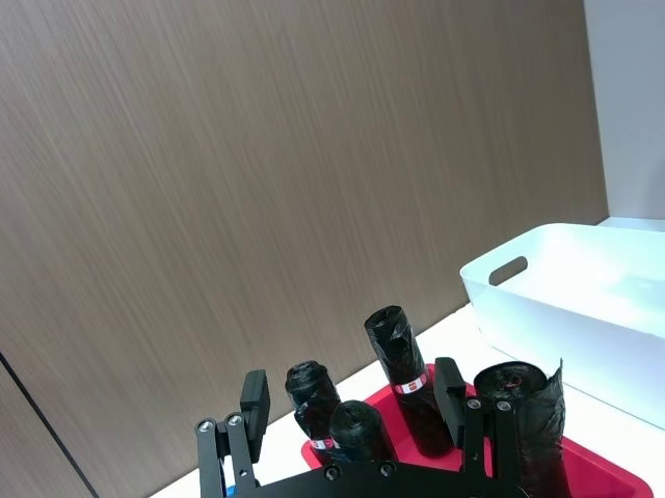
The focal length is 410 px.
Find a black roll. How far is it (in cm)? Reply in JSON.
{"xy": [358, 433], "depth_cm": 27.9}
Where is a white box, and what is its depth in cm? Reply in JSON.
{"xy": [599, 265], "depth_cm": 58.2}
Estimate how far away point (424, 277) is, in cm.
66.4
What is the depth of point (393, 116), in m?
0.60
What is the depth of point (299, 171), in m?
0.55
